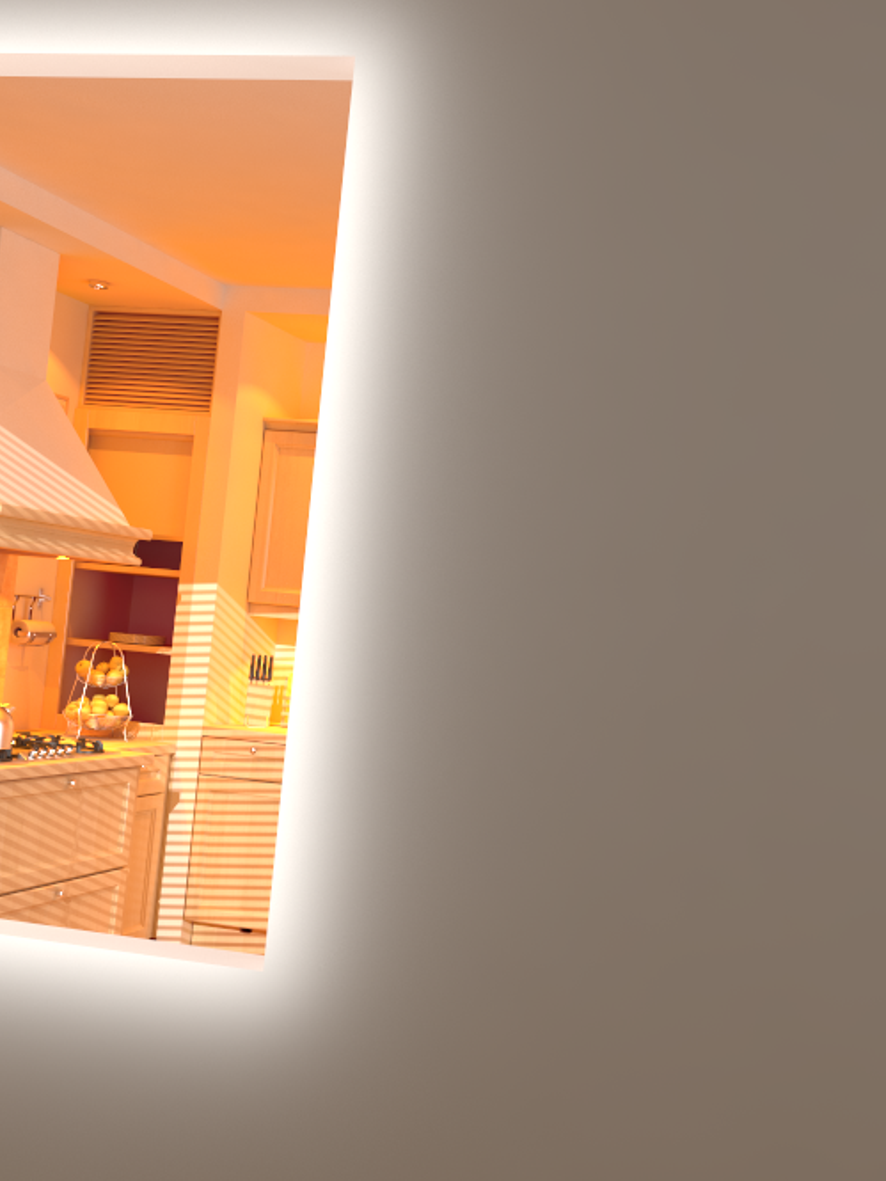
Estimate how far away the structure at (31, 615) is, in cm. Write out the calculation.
Endpoints: (37, 591), (37, 645)
True size ≈ 20.9 cm
Apparent size = 645 - 591 = 54 px
Focal length ≈ 1570 px
Distance = focal length · true size / apparent size = 1570 · 20.9 / 54 = 607.6 cm
